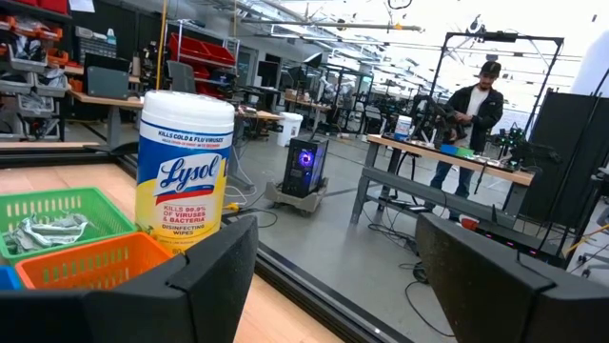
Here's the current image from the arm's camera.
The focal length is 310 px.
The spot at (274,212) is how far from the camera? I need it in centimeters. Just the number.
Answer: 267.5
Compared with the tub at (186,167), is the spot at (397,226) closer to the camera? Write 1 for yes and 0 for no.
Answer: 0
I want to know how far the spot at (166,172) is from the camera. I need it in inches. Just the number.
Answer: 13.3
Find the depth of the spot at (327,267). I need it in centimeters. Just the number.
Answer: 203.1
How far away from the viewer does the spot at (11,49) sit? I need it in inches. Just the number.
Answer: 79.0
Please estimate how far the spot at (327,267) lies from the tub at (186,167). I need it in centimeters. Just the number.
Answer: 182.6
